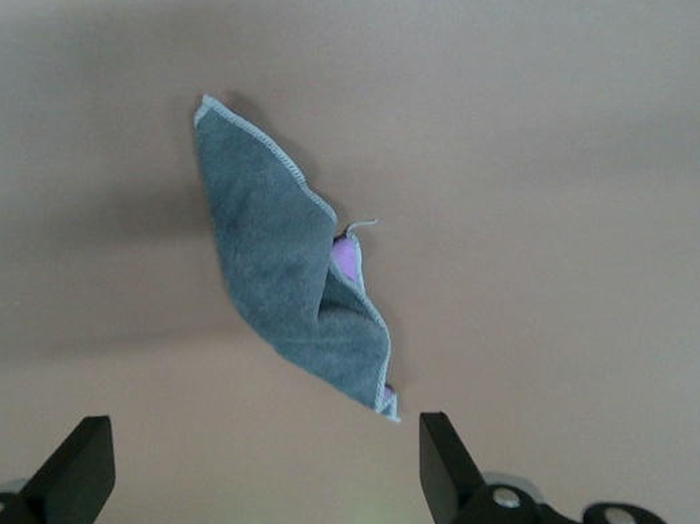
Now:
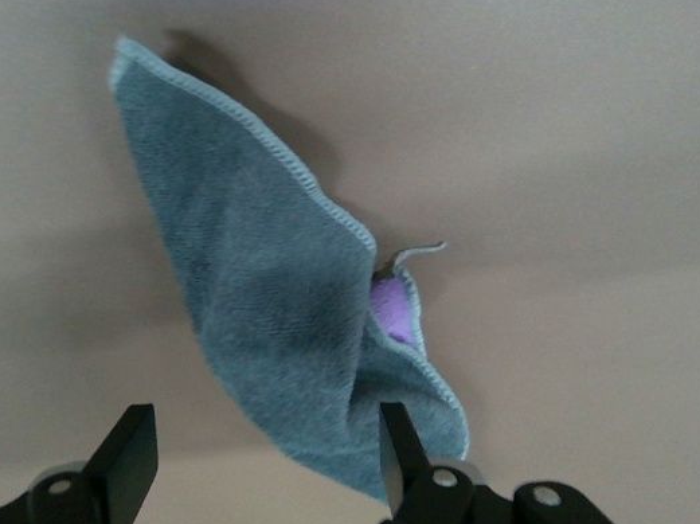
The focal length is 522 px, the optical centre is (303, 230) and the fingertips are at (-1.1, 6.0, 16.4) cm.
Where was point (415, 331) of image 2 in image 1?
[359, 274]
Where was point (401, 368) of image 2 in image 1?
[349, 299]
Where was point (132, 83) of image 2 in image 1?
[208, 120]
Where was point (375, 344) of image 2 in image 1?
[334, 279]
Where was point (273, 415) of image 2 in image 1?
[272, 319]
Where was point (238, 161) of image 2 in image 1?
[261, 165]
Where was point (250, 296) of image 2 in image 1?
[264, 243]
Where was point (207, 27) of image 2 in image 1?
[249, 90]
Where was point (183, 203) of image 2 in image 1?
[227, 188]
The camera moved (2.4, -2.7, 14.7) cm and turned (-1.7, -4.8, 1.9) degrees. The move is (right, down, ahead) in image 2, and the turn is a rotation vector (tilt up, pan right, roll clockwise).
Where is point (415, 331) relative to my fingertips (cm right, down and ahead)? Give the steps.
Same point in image 1: (359, 274)
Lens distortion: small
Without the rotation = (359, 274) rotated by (1.7, 4.8, -1.9) degrees = (405, 256)
Parallax in y = 256 - 331 = -75 px
Pixels from centre = 256 - 230 = 26 px
Depth = (focal length · move down - pixels from centre · move ahead) / parallax = (522 · (-2.7) - 26 · 14.7) / (-75) = (-1409.4 - 382.2) / (-75) = -1791.6 / (-75) = 23.9 cm
Right of the camera = (x - centre x) · depth / focal length = (415 - 303) · 23.9 / 522 = 5.1 cm
Down from the camera = (y - centre y) · depth / focal length = (331 - 230) · 23.9 / 522 = 4.6 cm
Offset = (right, down, depth) - fingertips = (5.1, 4.6, 23.9) - (-1.1, 6.0, 16.4) = (6.2, -1.4, 7.5) cm
Between the fingers? no
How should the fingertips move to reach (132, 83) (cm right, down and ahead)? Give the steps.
Same point in image 1: (208, 120)
Lens distortion: small
Without the rotation = (208, 120) rotated by (1.7, 4.8, -1.9) degrees = (248, 108)
Parallax in x = 248 - 132 = 116 px
Pixels from centre = 248 - 303 = -55 px
Depth = (focal length · move right - pixels from centre · move ahead) / parallax = (522 · 2.4 - (-55) · 14.7) / 116 = (1252.8 - (-808.5)) / 116 = 2061.3 / 116 = 17.8 cm
Right of the camera = (x - centre x) · depth / focal length = (132 - 303) · 17.8 / 522 = -5.8 cm
Down from the camera = (y - centre y) · depth / focal length = (83 - 230) · 17.8 / 522 = -5.0 cm
Offset = (right, down, depth) - fingertips = (-5.8, -5.0, 17.8) - (-1.1, 6.0, 16.4) = (-4.7, -11.0, 1.4) cm
Between the fingers? no
